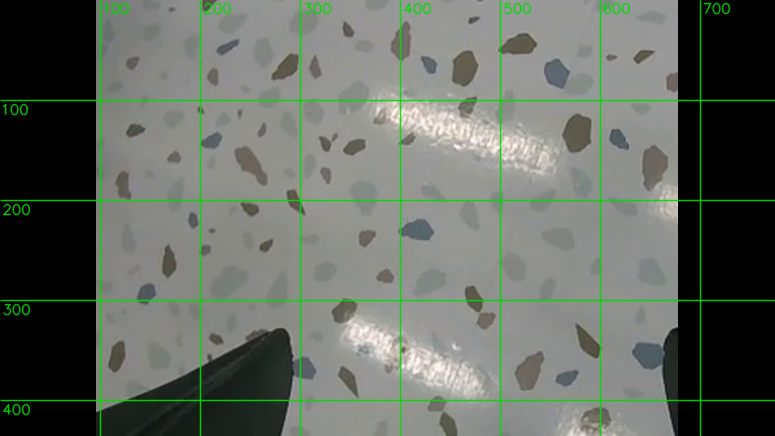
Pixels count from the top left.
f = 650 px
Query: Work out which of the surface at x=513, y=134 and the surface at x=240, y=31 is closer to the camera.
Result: surface at x=513, y=134
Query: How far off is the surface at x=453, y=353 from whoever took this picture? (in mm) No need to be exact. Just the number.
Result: 325
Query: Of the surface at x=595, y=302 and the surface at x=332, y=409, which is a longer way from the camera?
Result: surface at x=332, y=409
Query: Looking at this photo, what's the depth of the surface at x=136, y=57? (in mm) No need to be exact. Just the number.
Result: 447
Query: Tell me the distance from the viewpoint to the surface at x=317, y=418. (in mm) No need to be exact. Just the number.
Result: 356
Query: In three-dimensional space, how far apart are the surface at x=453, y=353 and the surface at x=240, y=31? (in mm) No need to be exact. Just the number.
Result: 233
